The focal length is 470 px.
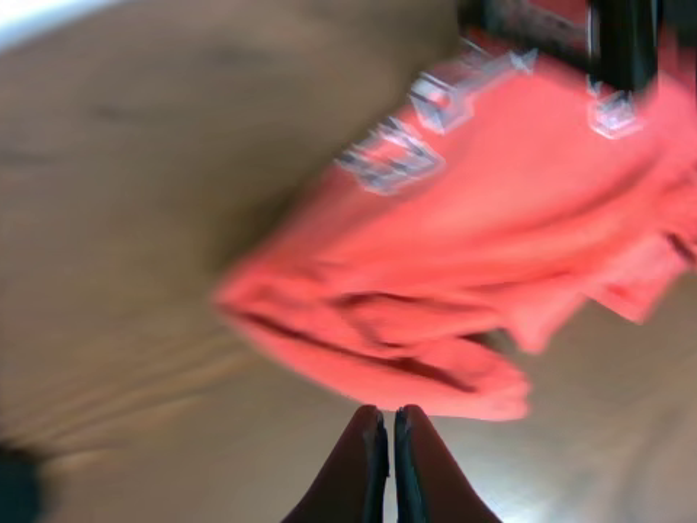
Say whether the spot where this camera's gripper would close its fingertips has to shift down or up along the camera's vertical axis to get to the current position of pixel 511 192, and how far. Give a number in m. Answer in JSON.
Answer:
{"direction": "up", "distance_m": 0.080}

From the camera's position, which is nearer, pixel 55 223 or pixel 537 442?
pixel 537 442

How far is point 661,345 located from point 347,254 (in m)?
0.242

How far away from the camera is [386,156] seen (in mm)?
323

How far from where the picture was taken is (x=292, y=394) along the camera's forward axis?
0.337 m

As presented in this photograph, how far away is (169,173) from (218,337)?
0.449ft

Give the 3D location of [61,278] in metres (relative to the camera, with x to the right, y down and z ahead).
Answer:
(-0.211, 0.012, 0.367)

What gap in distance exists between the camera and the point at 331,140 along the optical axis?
0.383 metres

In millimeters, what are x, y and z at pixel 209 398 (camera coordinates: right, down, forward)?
(-96, 96, 340)

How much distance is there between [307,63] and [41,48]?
0.223m

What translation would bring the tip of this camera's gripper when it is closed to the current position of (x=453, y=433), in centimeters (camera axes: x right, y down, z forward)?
(6.6, 8.6, 22.9)

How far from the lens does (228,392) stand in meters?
0.340

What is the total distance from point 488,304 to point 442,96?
5.77 inches

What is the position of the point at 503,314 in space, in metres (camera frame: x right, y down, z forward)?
(0.105, 0.036, 0.311)

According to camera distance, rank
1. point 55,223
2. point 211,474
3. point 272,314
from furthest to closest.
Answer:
1. point 55,223
2. point 211,474
3. point 272,314

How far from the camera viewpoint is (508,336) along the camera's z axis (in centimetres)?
33.7

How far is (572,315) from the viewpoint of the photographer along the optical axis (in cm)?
33.8

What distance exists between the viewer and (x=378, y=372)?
29.4cm

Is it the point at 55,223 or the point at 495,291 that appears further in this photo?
the point at 55,223

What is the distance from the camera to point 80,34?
419mm

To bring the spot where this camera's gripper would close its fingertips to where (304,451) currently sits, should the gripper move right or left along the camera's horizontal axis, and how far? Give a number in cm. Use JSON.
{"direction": "left", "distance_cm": 3.8}

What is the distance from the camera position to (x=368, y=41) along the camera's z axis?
404 mm

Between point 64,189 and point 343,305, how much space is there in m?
0.244

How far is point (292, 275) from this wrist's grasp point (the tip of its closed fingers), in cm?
21.4

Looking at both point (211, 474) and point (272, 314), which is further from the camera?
point (211, 474)

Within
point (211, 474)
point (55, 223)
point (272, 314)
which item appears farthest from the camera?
point (55, 223)

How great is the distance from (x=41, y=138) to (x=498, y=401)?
401 millimetres
